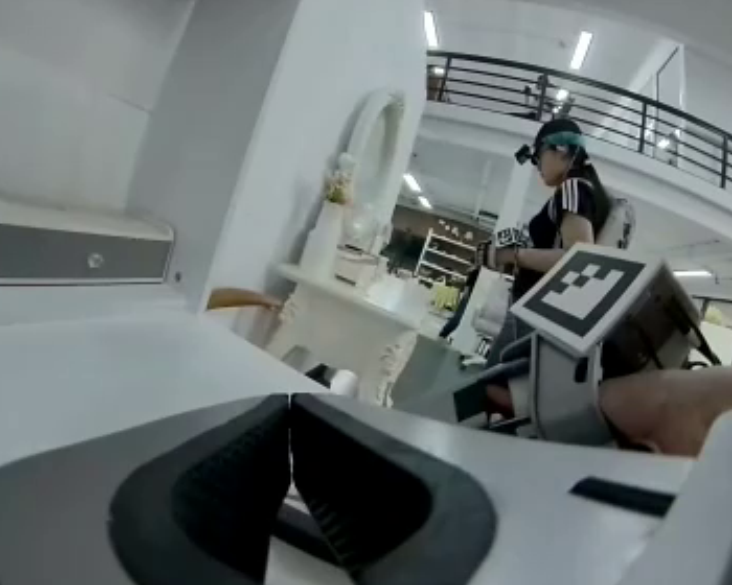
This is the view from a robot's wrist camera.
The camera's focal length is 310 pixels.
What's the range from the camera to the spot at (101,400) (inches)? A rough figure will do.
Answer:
approx. 7 inches
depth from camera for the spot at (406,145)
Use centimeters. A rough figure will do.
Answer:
approx. 188 centimeters
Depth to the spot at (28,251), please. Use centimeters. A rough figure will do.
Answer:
approx. 20 centimeters
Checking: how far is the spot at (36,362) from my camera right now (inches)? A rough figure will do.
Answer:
approx. 7 inches
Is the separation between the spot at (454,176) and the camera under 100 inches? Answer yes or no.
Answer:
no
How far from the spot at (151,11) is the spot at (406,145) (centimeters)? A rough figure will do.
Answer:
approx. 176 centimeters
